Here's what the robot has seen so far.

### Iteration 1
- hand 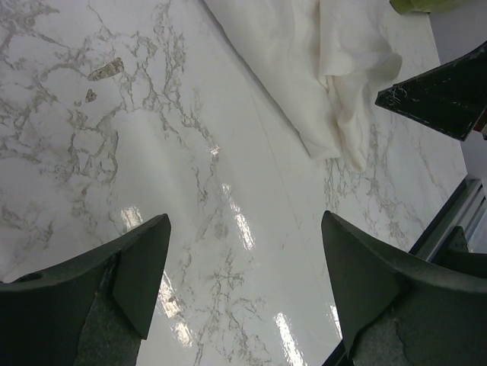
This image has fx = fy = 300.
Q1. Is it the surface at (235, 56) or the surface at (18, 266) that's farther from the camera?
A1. the surface at (235, 56)

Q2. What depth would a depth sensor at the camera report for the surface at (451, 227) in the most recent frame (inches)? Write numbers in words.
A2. twenty inches

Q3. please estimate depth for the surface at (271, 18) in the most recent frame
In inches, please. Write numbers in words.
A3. ten inches


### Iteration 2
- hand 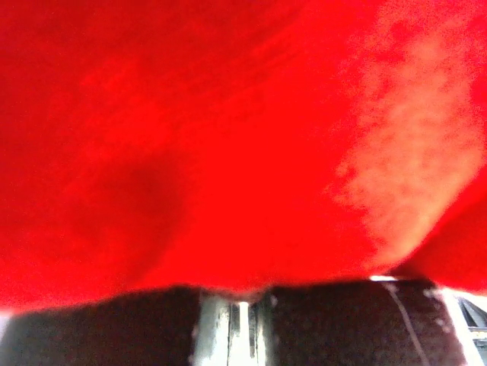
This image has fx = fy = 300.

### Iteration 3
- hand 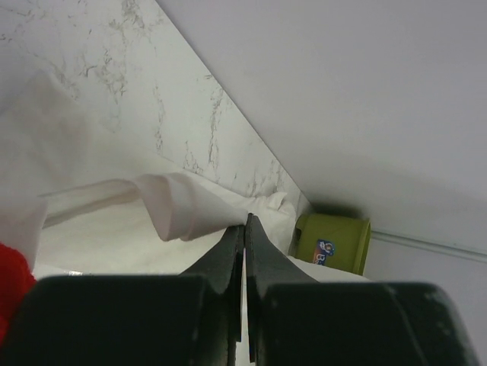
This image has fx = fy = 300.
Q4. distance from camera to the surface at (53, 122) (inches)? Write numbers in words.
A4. nine inches

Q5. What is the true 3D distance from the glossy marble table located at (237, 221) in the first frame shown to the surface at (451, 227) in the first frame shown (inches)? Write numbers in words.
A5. eighteen inches


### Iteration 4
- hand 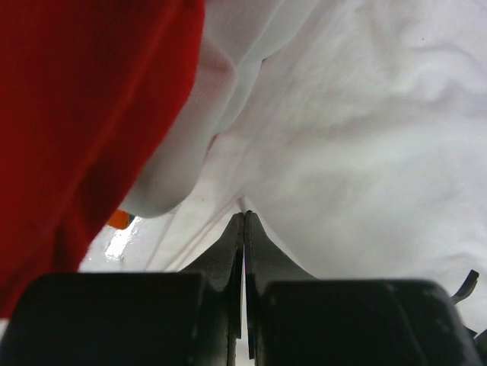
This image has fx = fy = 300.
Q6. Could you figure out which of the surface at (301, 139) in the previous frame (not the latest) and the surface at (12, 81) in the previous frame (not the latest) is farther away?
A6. the surface at (301, 139) in the previous frame (not the latest)


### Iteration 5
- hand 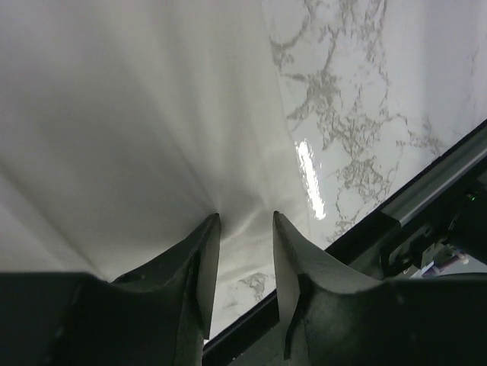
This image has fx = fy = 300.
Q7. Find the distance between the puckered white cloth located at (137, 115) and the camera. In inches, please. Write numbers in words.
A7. four inches

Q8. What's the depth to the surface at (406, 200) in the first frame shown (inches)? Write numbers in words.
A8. seventeen inches

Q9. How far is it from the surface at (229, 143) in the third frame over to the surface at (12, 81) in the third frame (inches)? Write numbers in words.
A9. eleven inches

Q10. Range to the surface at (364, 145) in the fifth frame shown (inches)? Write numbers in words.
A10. seven inches

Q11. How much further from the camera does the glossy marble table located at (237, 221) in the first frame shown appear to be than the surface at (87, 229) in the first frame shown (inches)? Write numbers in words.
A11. three inches

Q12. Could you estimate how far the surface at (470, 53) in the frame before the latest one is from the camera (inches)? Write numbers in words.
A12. eight inches

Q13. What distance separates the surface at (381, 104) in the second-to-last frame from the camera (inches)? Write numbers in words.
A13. eight inches

